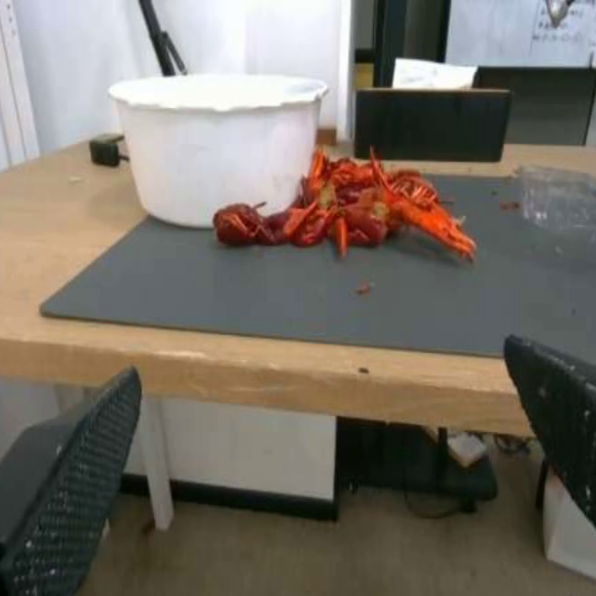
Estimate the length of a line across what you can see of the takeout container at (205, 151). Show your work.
Real size ≈ 18.4 cm
Edges: (129, 151), (311, 151)
Size in pixels = 311 - 129 = 182 px
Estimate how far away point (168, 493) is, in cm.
115.0
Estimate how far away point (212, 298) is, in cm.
32.5
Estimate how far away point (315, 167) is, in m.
0.473
